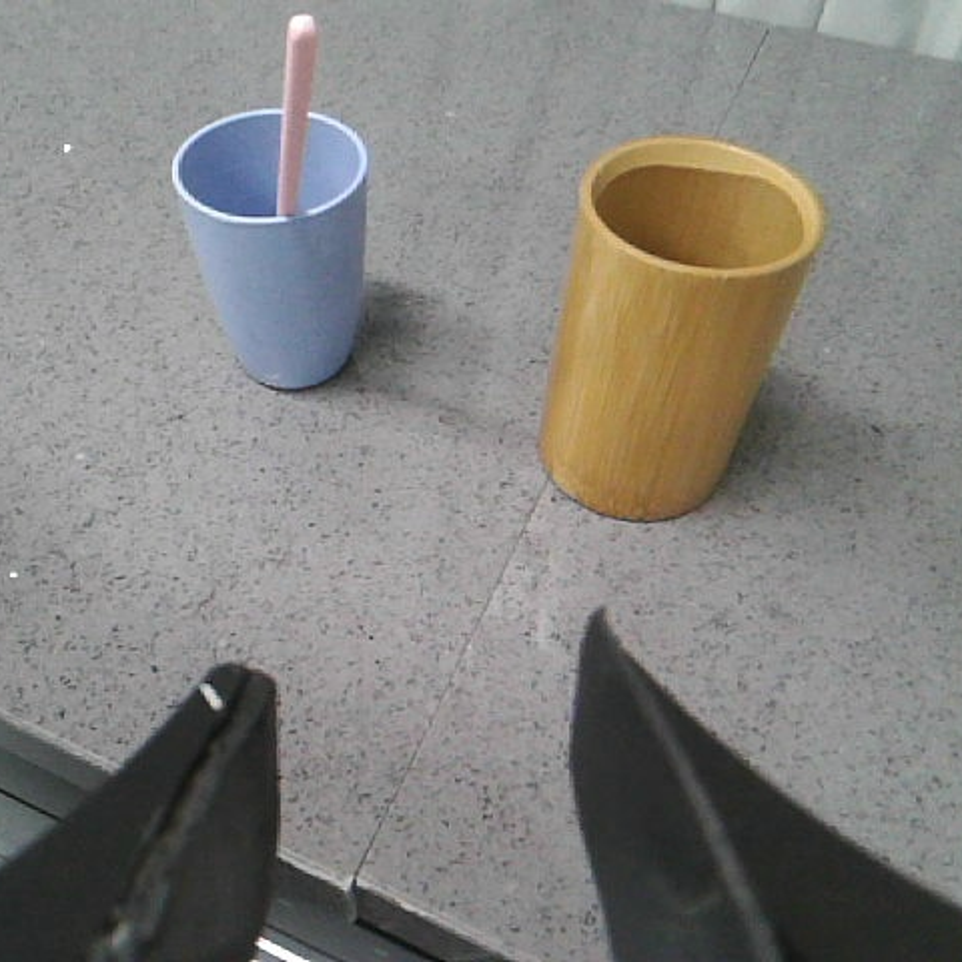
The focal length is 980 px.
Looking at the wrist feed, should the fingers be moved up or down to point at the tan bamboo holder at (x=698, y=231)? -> up
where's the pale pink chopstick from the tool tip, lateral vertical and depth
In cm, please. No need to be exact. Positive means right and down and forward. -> (-3, -8, 21)
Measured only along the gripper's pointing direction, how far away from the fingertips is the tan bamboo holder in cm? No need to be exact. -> 29
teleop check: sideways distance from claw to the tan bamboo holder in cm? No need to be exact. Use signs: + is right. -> 11
